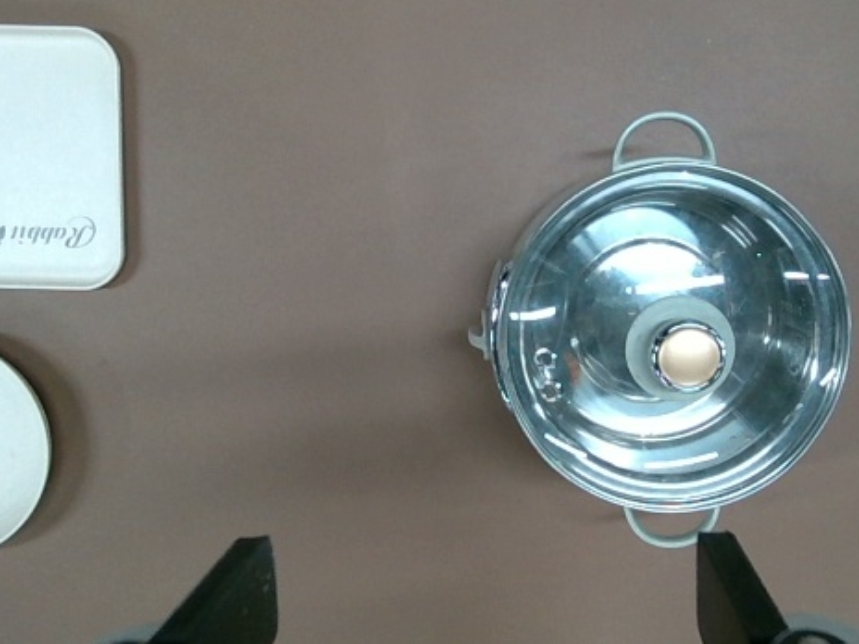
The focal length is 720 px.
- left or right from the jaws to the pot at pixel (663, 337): right
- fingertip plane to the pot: 10.9 inches
